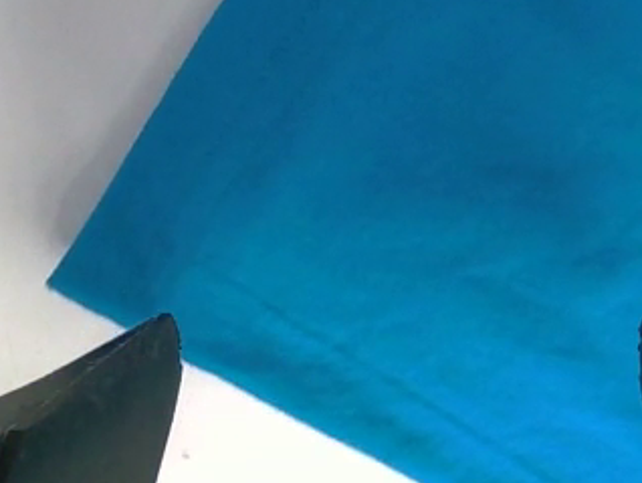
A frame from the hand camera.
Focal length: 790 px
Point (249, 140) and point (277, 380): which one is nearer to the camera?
Point (249, 140).

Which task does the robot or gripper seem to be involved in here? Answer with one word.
Folding

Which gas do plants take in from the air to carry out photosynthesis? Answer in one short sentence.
Plants take in carbon dioxide for photosynthesis.

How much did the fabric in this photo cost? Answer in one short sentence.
The photo doesn't show what the fabric cost, so I can't tell.

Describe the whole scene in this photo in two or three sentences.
A piece of blue fabric lies on a pale, whitish surface, with one of its corners pointing to the left. A dark gripper finger reaches in from the lower left, close to the fabric's edge. The cloth looks mostly flat, with a few faint creases.

